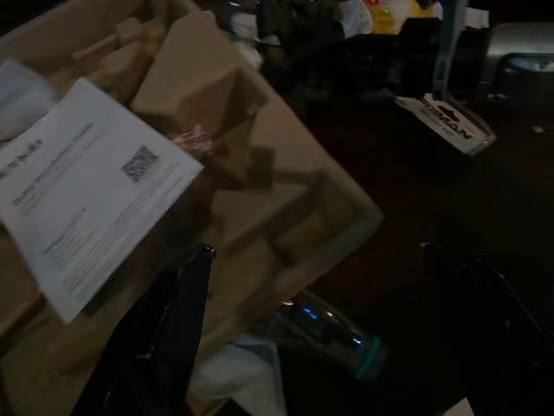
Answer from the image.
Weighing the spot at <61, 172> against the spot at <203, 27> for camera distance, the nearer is the spot at <61, 172>.
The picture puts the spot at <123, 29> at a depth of 25.8 cm.
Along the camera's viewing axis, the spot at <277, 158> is 18.6 cm out.
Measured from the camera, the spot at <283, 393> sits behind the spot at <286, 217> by 3.3 cm.
